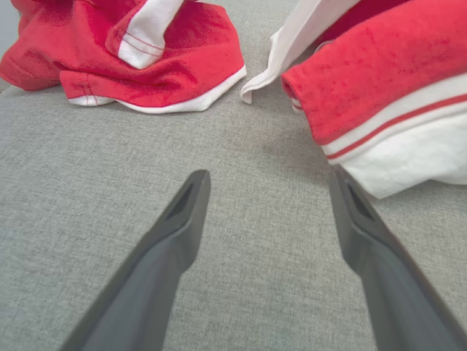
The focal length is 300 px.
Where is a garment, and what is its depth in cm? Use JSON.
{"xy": [124, 38], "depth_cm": 18.9}
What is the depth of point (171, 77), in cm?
20.4
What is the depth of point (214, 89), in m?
0.216
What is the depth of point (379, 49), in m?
0.146
